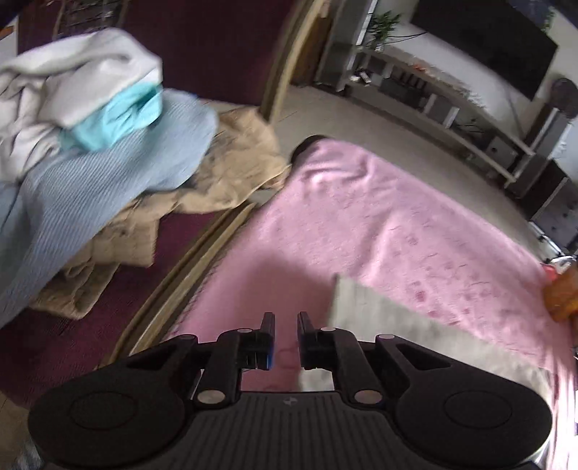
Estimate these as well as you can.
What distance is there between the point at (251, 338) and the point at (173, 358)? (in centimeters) roughly 3.5 cm
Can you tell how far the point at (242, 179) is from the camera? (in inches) roughly 9.6 in
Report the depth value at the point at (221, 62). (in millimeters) roughly 277 mm
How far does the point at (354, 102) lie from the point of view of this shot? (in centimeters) roughly 193.2 cm
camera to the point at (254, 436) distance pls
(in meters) roughly 0.048 m
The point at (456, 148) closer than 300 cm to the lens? yep
